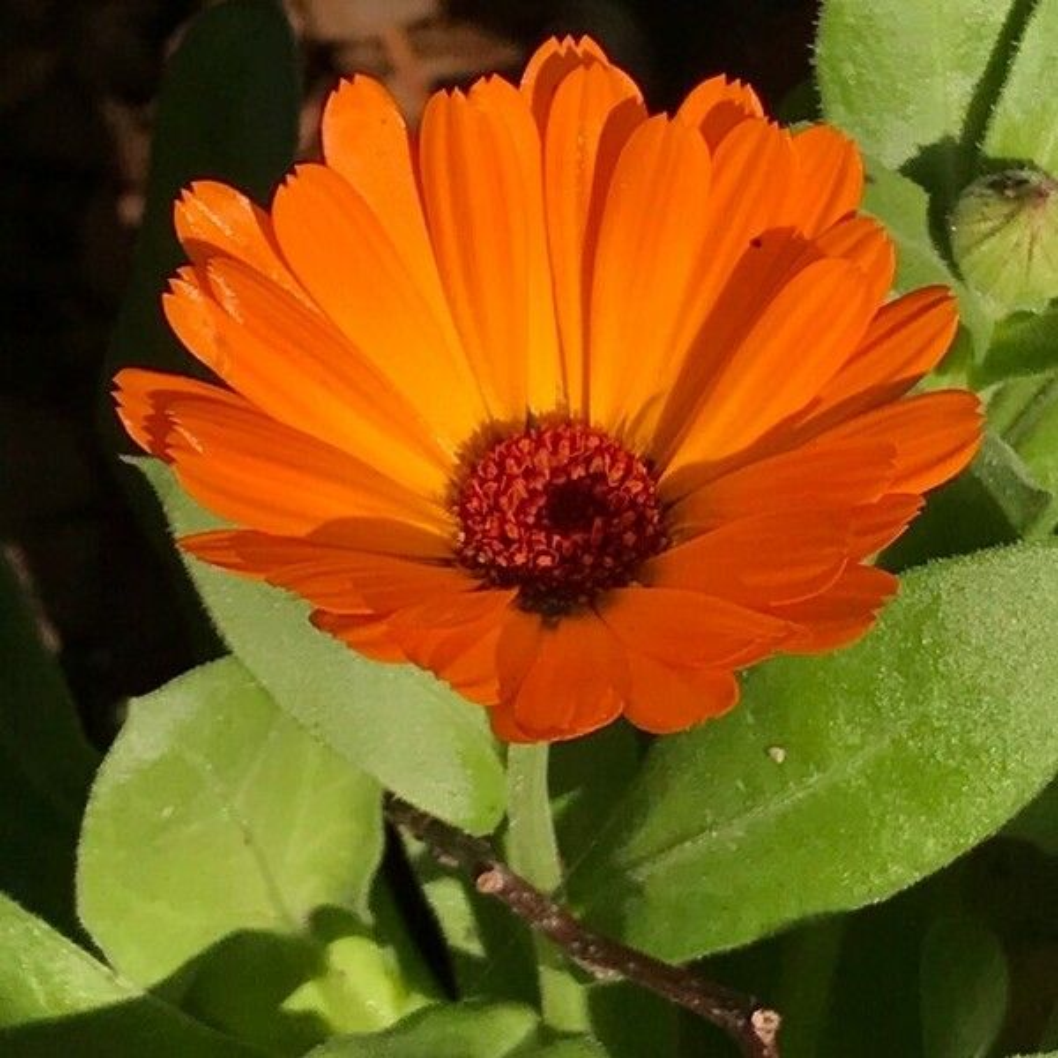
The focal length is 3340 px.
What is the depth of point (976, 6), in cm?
26.0
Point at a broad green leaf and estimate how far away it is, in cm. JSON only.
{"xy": [237, 863], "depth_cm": 24.8}
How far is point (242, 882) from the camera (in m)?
0.25
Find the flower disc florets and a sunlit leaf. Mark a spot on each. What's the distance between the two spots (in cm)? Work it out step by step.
Flower disc florets: pixel (558, 515), depth ≈ 24.7 cm
Sunlit leaf: pixel (351, 690), depth ≈ 23.3 cm
Difference across the image ≈ 1.9 cm
Depth difference = 24.7 - 23.3 = 1.4 cm
Distance = √(difference across the image² + depth difference²) = √(1.9² + 1.4²) = 2.4 cm
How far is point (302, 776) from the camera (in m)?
0.25
